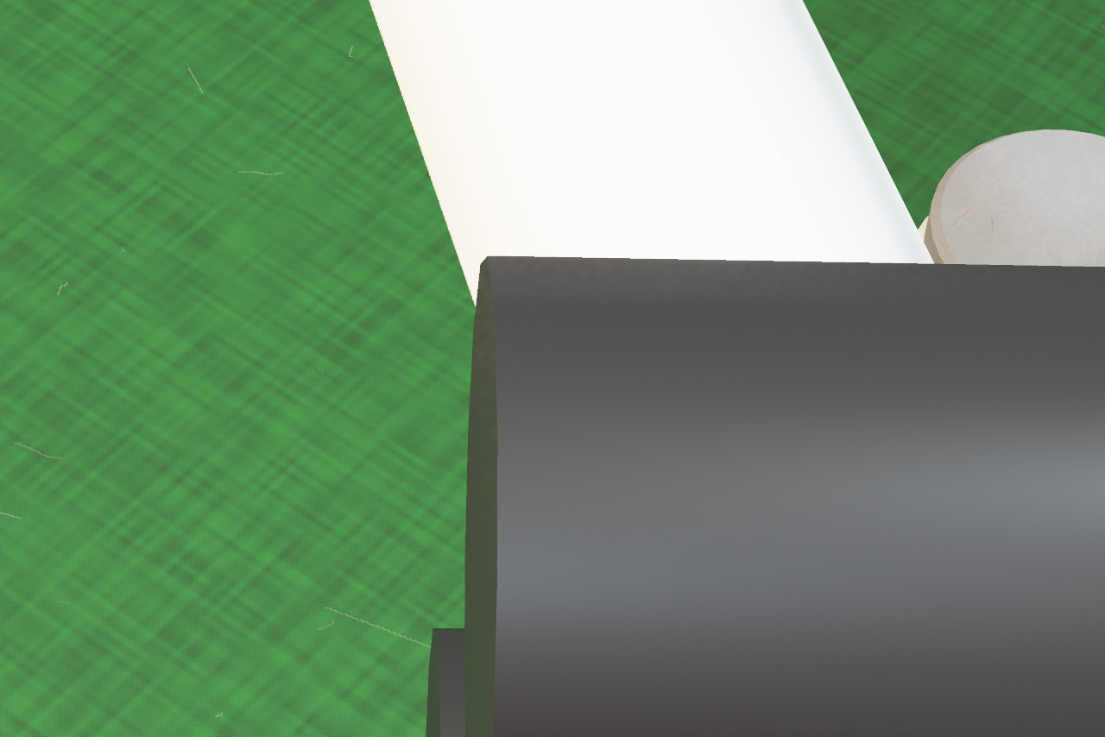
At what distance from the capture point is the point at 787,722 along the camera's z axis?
411 mm

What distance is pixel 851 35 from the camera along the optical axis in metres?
0.97

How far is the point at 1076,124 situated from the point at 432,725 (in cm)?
41.2

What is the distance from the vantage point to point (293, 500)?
0.84 m

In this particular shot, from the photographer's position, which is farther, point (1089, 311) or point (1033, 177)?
point (1033, 177)

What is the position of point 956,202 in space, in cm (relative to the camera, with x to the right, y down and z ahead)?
(9.1, -3.7, 73.8)

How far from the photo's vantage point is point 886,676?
1.346 ft

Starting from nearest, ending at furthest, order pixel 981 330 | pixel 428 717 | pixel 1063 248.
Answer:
pixel 981 330 → pixel 428 717 → pixel 1063 248

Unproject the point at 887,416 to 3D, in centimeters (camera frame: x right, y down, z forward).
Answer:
(4.2, 0.6, 41.5)

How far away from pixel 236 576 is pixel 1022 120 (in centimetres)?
27.8

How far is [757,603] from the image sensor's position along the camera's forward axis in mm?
407

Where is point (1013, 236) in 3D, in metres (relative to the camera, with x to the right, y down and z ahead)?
(0.102, -0.029, 0.733)

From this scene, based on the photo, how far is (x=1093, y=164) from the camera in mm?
749

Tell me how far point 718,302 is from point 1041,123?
1.774 feet

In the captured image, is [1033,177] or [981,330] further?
[1033,177]

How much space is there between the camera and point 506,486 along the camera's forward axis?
1.337 ft

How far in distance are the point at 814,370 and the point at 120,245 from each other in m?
0.50

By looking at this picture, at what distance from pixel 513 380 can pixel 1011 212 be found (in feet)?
1.12

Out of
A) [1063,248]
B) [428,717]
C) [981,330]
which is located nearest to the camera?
[981,330]

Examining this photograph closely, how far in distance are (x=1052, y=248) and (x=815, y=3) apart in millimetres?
263

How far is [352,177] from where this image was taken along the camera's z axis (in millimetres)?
920

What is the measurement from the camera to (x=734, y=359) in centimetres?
41.9

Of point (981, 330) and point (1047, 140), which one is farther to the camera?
point (1047, 140)
